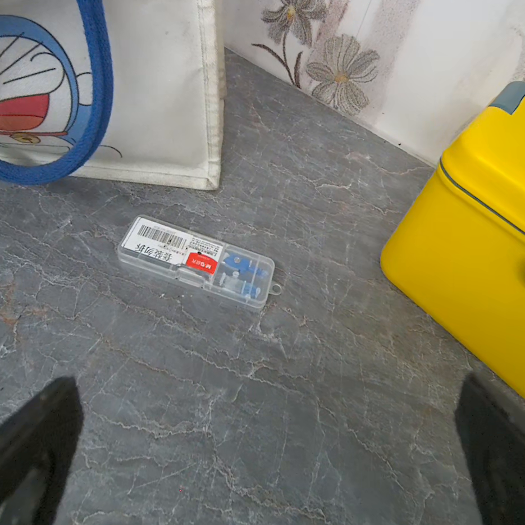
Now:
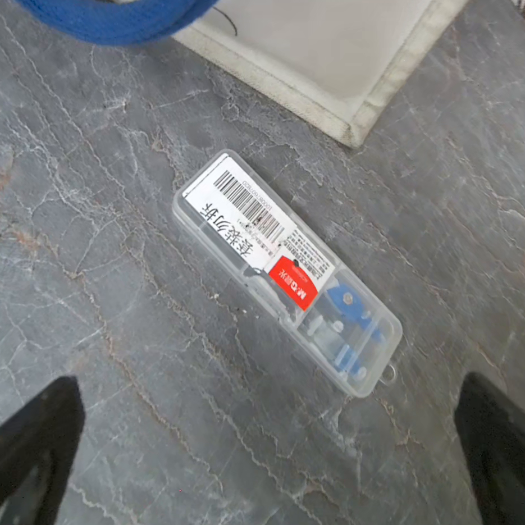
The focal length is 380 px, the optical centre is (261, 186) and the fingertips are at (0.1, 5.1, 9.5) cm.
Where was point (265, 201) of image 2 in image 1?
[171, 231]
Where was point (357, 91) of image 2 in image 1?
[202, 159]
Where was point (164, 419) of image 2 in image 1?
[155, 368]
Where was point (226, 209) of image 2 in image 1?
[149, 243]
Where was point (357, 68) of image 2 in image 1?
[193, 146]
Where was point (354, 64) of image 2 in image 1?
[189, 145]
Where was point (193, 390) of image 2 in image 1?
[168, 347]
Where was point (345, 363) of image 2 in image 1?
[246, 290]
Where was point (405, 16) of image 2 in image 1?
[198, 111]
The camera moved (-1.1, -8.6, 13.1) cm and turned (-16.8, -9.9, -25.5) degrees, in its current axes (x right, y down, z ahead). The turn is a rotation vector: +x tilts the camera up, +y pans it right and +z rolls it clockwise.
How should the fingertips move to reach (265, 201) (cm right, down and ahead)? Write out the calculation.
Same point in image 1: (171, 231)
Lens distortion: small
Corrected for the turn = (171, 231) rotated by (16.8, 9.9, 25.5) degrees = (250, 94)
Shift in y = 94 − 201 = -107 px
Pixels from centre = 94 − 186 = -92 px
Depth = (focal length × move down − pixels from centre × move ahead) / shift = (380 × (-8.6) − (-92) × 13.1) / (-107) = (-3268 − (-1205.2)) / (-107) = -2062.8 / (-107) = 19.3 cm
Right of the camera = (x − centre x) × depth / focal length = (265 − 261) × 19.3 / 380 = 0.2 cm
Down from the camera = (y − centre y) × depth / focal length = (201 − 186) × 19.3 / 380 = 0.8 cm
Offset = (right, down, depth) − fingertips = (0.2, 0.8, 19.3) − (0.1, 5.1, 9.5) = (0.1, -4.3, 9.8) cm
Is that point where the fingertips would close? no
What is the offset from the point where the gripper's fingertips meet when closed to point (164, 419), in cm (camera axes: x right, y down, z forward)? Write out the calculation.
Same point in image 1: (155, 368)
Lens distortion: small
Corrected for the turn = (155, 368) rotated by (16.8, 9.9, 25.5) degrees = (190, 202)
Shift in y = 202 − 419 = -217 px
Pixels from centre = 202 − 186 = 16 px
Depth = (focal length × move down − pixels from centre × move ahead) / shift = (380 × (-8.6) − 16 × 13.1) / (-217) = (-3268 − 209.6) / (-217) = -3477.6 / (-217) = 16.0 cm
Right of the camera ≈ -4.1 cm
Down from the camera ≈ 9.2 cm
Offset = (right, down, depth) − fingertips = (-4.1, 9.2, 16.0) − (0.1, 5.1, 9.5) = (-4.2, 4.1, 6.5) cm
Is that point where the fingertips would close? no
